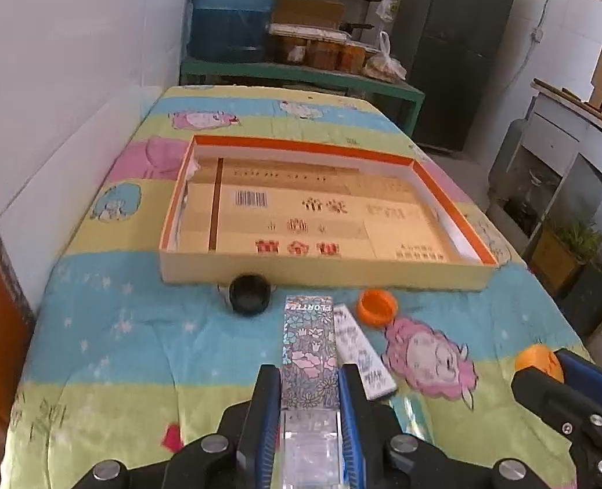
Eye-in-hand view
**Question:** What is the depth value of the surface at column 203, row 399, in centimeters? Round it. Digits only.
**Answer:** 19

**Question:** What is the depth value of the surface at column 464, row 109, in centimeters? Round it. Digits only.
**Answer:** 210

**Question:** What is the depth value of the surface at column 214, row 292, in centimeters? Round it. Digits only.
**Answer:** 26

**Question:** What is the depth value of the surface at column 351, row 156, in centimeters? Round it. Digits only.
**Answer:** 46

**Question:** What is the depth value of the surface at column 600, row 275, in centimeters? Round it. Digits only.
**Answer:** 95

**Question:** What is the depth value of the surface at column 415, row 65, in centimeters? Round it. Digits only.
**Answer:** 186

